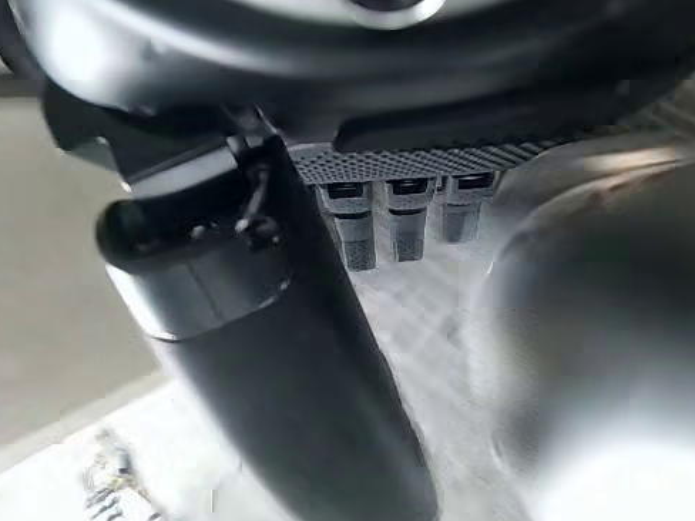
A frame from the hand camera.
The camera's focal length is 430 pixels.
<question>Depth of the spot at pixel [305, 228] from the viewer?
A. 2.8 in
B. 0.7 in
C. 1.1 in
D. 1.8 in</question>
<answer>A</answer>
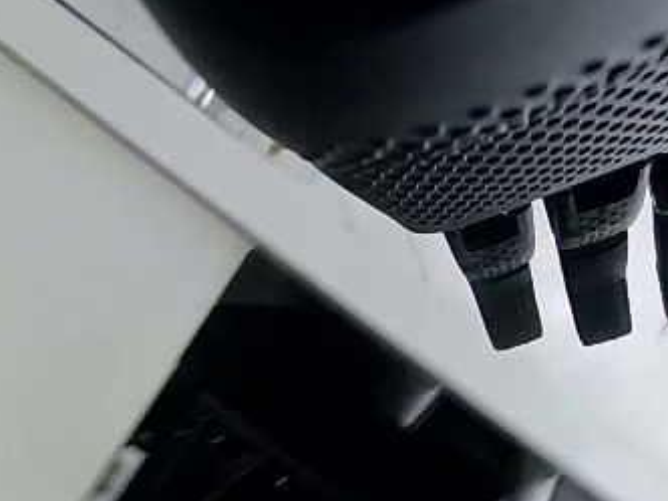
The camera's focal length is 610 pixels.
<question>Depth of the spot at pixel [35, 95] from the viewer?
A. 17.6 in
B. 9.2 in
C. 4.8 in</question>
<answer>A</answer>
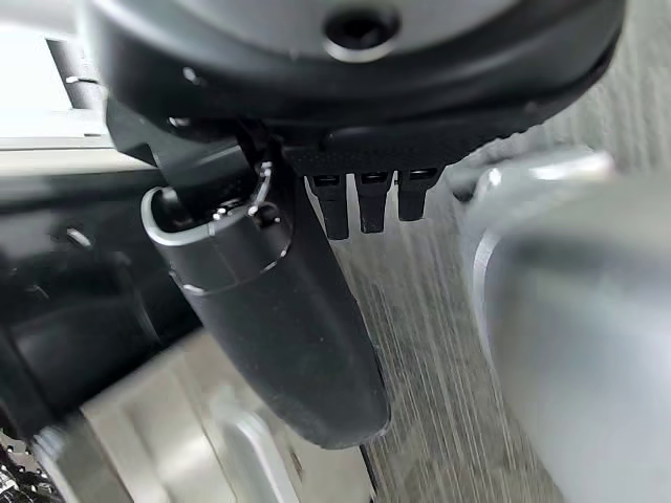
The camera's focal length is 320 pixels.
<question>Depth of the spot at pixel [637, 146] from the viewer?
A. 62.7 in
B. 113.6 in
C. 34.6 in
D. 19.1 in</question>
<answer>D</answer>
